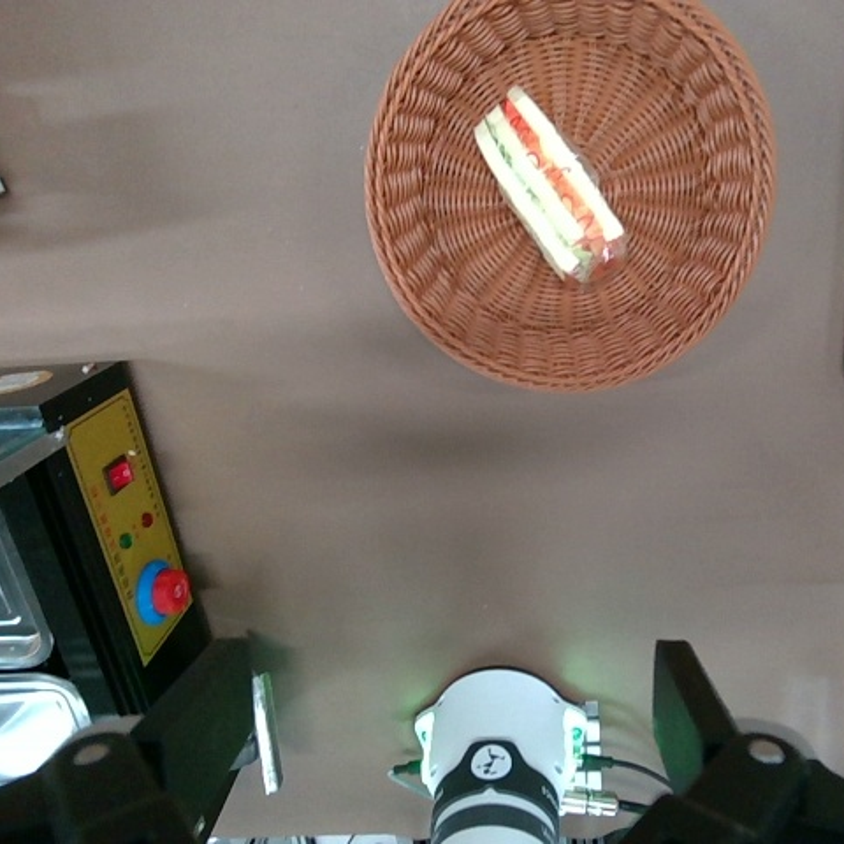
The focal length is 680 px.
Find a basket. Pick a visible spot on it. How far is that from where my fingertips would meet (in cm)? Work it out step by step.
Where the fingertips would meet: at (458, 649), depth: about 16.3 cm
Basket: at (452, 298), depth: about 55.1 cm
Ahead = object depth - fingertip depth = 55.1 - 16.3 = 38.8 cm
Right of the fingertips: about -3.4 cm
Down from the fingertips: about -16.0 cm
Total distance = sqrt(ahead^2 + right^2 + down^2) = sqrt(38.8^2 + (-3.4)^2 + (-16.0)^2) = 42.1 cm
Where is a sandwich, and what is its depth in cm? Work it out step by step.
Pixel: (552, 183)
Edge pixels: (513, 208), (581, 162)
Size in pixels = sqrt((581 - 513)^2 + (208 - 162)^2) = 82 px
Real size: about 5.3 cm
Depth = focal length * real size / size in pixels = 680 * 5.3 / 82 = 44.0 cm
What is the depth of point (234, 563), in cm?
68.8
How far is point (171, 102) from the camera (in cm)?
52.3
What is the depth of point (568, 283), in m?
0.554
